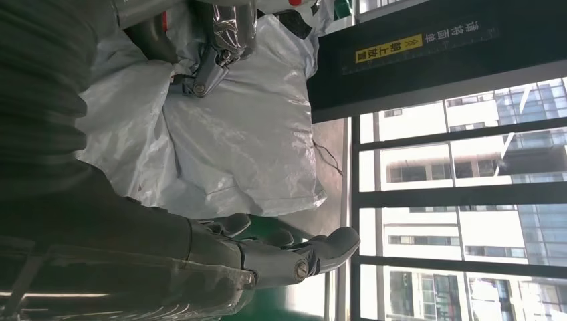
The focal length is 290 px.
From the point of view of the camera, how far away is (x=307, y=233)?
1.940 feet

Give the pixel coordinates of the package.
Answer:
[235, 134]
